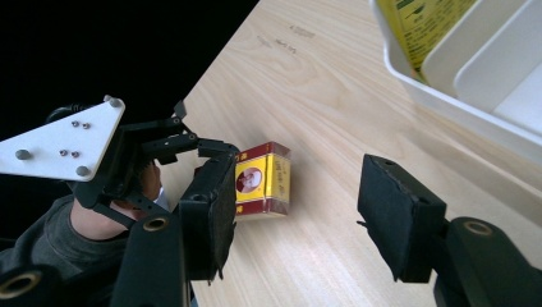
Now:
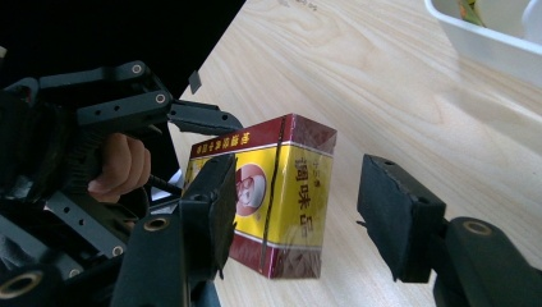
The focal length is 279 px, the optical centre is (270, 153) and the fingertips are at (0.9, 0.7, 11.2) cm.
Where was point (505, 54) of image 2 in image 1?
[446, 108]
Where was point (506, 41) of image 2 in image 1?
[445, 99]
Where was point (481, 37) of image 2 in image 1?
[427, 94]
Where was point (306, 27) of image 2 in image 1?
[286, 67]
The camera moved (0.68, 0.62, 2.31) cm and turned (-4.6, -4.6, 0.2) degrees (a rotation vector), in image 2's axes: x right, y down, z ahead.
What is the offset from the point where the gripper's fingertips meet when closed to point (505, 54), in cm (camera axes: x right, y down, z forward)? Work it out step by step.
Same point in image 1: (446, 108)
Lens distortion: small
With the camera's turn undone = (446, 108) rotated by (4.6, 4.6, -0.2) degrees = (482, 81)
Shift in y = 81 - 54 = 27 px
Pixels from centre = 81 - 153 = -72 px
Depth = (focal length * move down - pixels from centre * move ahead) / shift = (279 * 0.62 - (-72) * 2.31) / 27 = (172.98 - (-166.32)) / 27 = 339.3 / 27 = 12.6 cm
Right of the camera = (x - centre x) * depth / focal length = (505 - 270) * 12.6 / 279 = 10.6 cm
Down from the camera = (y - centre y) * depth / focal length = (54 - 153) * 12.6 / 279 = -4.5 cm
From the fingertips = (right, down, depth) - fingertips = (10.6, -4.5, 12.6) - (0.9, 0.7, 11.2) = (9.7, -5.2, 1.4) cm
Between the fingers? no
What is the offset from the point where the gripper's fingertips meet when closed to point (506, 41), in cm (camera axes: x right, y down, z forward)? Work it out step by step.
Same point in image 1: (445, 99)
Lens distortion: small
With the camera's turn undone = (445, 99) rotated by (4.6, 4.6, -0.2) degrees = (482, 71)
Shift in y = 71 - 41 = 30 px
Pixels from centre = 71 - 153 = -82 px
Depth = (focal length * move down - pixels from centre * move ahead) / shift = (279 * 0.62 - (-82) * 2.31) / 30 = (172.98 - (-189.42)) / 30 = 362.4 / 30 = 12.1 cm
Right of the camera = (x - centre x) * depth / focal length = (506 - 270) * 12.1 / 279 = 10.2 cm
Down from the camera = (y - centre y) * depth / focal length = (41 - 153) * 12.1 / 279 = -4.9 cm
From the fingertips = (right, down, depth) - fingertips = (10.2, -4.9, 12.1) - (0.9, 0.7, 11.2) = (9.3, -5.6, 0.9) cm
Between the fingers? no
